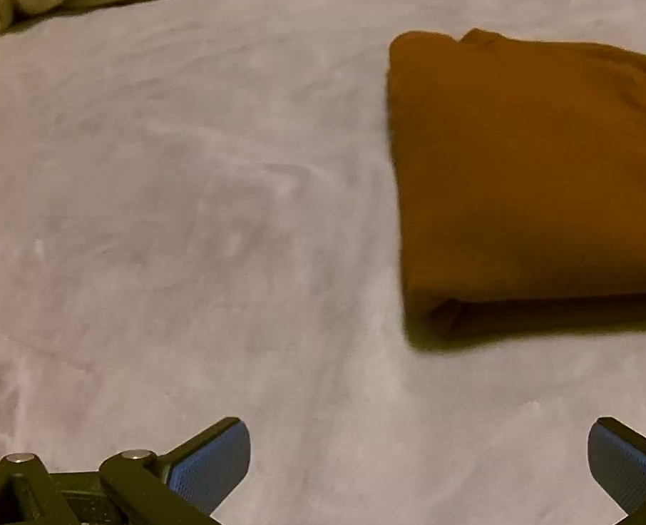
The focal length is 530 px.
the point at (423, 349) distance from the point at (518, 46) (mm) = 265
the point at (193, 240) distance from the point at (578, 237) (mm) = 241
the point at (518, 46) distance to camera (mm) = 384
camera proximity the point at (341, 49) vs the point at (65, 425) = point at (65, 425)
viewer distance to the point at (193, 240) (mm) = 353
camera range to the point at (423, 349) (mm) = 282
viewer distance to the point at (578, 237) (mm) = 247
